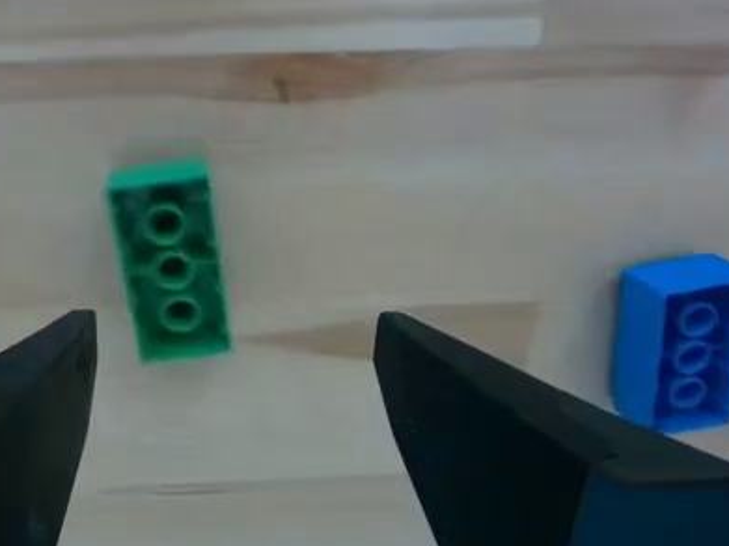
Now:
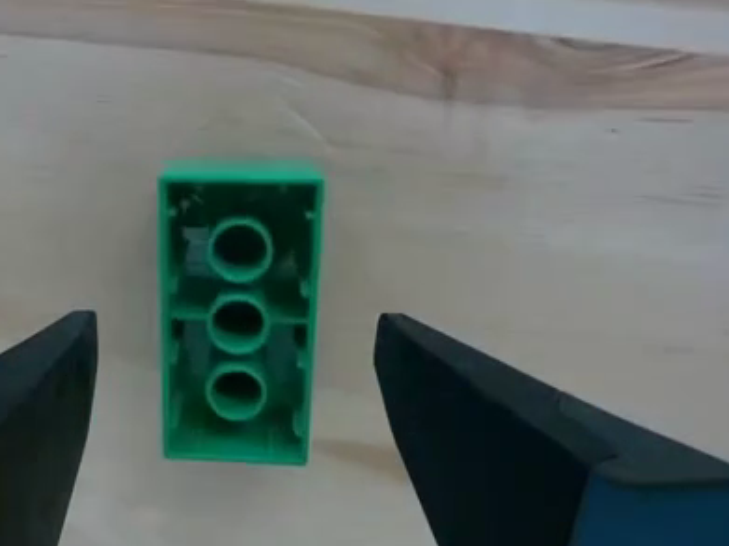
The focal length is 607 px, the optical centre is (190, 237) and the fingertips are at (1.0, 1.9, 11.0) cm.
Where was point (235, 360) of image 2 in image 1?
[176, 294]
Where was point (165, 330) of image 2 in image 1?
[127, 284]
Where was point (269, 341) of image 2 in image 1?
[196, 278]
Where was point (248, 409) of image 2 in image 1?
[190, 323]
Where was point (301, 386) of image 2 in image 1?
[221, 302]
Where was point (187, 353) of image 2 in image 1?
[144, 296]
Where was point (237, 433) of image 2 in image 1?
[186, 341]
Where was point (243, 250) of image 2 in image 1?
[167, 225]
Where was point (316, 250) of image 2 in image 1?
[213, 217]
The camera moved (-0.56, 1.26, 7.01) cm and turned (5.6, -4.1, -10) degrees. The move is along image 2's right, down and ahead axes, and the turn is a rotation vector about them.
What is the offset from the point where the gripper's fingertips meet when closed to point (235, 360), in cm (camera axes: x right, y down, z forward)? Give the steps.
Match in image 1: (176, 294)
Lens distortion: small
Corrected for the turn = (176, 294) rotated by (-5.6, 4.1, 10) degrees = (204, 355)
Parallax in x = 204 − 235 = -31 px
Pixels from centre = 204 − 190 = 14 px
Depth = (focal length × move right − pixels from centre × move ahead) ÷ parallax = (607 × (-0.56) − 14 × 7.01) ÷ (-31) = (-339.92 − 98.14) ÷ (-31) = -438.06 ÷ (-31) = 14.1 cm
Right of the camera = (x − centre x) × depth ÷ focal length = (235 − 190) × 14.1 ÷ 607 = 1.0 cm
Down from the camera = (y − centre y) × depth ÷ focal length = (360 − 237) × 14.1 ÷ 607 = 2.9 cm
From the fingertips = (right, down, depth) − fingertips = (1.0, 2.9, 14.1) − (1.0, 1.9, 11.0) = (0.0, 1.0, 3.1) cm
Would the fingertips close on that exact spot? no
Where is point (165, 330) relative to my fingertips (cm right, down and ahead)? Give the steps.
Match in image 1: (127, 284)
Lens distortion: small
Corrected for the turn = (127, 284) rotated by (-5.6, 4.1, 10) degrees = (158, 336)
Parallax in x = 158 − 165 = -7 px, too small to triangulate
Depth by eye ≈ 12.9 cm
Right of the camera = (x − centre x) × depth ÷ focal length = (165 − 190) × 12.9 ÷ 607 = -0.5 cm
Down from the camera = (y − centre y) × depth ÷ focal length = (330 − 237) × 12.9 ÷ 607 = 2.0 cm
From the fingertips = (right, down, depth) − fingertips = (-0.5, 2.0, 12.9) − (1.0, 1.9, 11.0) = (-1.5, 0.1, 1.9) cm
Would the fingertips close on that exact spot? no
